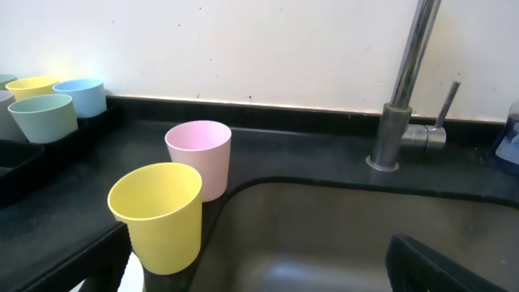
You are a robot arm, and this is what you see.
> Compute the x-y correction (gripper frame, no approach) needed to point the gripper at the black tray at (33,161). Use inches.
11.7 in left / 4.0 in down.
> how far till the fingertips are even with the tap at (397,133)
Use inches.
About 10.5 in.
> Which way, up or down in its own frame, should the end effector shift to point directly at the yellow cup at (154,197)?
Down.
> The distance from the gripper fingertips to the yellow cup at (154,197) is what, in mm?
About 195 mm.
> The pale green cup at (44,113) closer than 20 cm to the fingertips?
No.
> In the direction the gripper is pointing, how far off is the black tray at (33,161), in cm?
About 21.9 cm.
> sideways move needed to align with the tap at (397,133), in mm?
189 mm right.
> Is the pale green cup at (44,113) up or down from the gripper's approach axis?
Down.
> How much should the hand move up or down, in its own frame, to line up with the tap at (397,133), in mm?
79 mm down.
